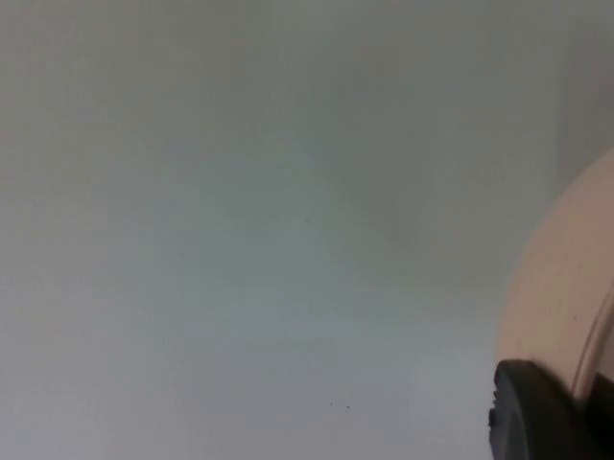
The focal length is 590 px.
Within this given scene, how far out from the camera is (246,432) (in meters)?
0.276

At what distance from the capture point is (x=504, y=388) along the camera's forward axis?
11.2 centimetres

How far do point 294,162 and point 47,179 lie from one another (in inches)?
4.20

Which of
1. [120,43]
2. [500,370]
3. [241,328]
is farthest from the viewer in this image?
[241,328]

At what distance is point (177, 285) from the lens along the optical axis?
26.4 cm

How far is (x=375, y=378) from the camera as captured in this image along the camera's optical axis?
0.889 ft

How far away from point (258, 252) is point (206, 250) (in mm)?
23

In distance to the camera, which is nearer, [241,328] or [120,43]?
[120,43]

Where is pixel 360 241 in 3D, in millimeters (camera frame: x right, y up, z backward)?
(22, -1, -260)

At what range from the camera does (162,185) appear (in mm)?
257

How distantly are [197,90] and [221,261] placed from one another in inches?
2.92

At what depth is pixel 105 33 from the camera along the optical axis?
24.6 cm

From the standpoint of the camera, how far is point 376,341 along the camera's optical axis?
0.880 ft

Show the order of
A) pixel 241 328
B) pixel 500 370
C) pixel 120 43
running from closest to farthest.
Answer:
pixel 500 370, pixel 120 43, pixel 241 328

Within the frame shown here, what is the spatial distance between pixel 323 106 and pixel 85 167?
0.347 ft

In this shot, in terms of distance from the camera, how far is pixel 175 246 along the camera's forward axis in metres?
0.261

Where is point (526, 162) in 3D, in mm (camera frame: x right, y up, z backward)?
(92, 33, -252)

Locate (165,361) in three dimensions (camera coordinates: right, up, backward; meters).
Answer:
(-0.067, -0.056, -0.271)

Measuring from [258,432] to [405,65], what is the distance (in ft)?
0.583

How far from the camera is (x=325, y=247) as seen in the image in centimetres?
26.1

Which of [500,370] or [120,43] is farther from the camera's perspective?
[120,43]

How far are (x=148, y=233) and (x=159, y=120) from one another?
4.9 centimetres
